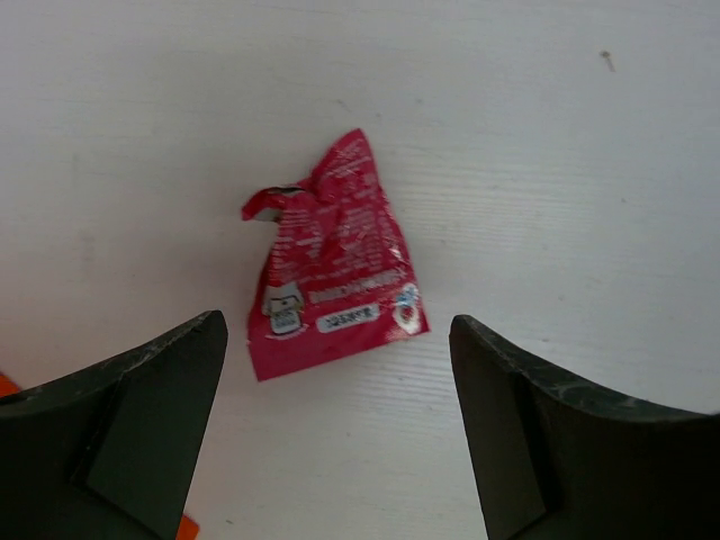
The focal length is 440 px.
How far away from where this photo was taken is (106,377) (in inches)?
3.51

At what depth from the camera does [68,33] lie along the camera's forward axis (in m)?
0.212

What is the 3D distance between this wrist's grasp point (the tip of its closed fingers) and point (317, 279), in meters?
0.063

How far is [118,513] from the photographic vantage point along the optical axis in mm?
84

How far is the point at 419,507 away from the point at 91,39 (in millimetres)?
294

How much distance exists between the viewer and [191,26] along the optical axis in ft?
0.685

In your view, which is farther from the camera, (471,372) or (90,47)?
(90,47)

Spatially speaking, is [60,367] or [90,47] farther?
[60,367]

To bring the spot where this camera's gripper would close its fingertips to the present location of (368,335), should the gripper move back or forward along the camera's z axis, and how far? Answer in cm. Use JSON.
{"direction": "forward", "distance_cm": 7.2}

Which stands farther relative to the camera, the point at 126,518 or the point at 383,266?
the point at 383,266

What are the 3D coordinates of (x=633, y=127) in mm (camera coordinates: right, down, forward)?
(134, -69, 207)

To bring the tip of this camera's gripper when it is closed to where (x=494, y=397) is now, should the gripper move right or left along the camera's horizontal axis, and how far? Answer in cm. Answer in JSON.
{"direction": "right", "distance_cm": 3.9}

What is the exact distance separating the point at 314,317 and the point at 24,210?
16.1 cm

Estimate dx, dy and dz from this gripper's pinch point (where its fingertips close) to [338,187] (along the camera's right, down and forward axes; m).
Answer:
(-0.001, -0.057, 0.055)

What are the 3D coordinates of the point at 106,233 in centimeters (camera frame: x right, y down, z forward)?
(-12.6, -2.1, 22.6)

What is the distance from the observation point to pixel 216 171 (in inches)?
8.62

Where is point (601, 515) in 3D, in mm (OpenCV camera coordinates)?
(36, 35, 63)

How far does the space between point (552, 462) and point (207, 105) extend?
0.209 meters

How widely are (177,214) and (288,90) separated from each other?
0.272ft

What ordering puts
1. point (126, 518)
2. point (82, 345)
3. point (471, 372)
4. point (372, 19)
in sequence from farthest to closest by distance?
point (82, 345) > point (372, 19) > point (471, 372) > point (126, 518)

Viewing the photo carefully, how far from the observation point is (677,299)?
0.717 feet

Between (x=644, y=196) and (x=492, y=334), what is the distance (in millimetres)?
148

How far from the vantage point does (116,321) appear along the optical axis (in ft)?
0.764

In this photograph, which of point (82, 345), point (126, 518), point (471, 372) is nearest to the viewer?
point (126, 518)

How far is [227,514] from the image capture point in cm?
24.8

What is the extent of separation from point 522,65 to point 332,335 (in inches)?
6.17

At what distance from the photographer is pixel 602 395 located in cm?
8.0
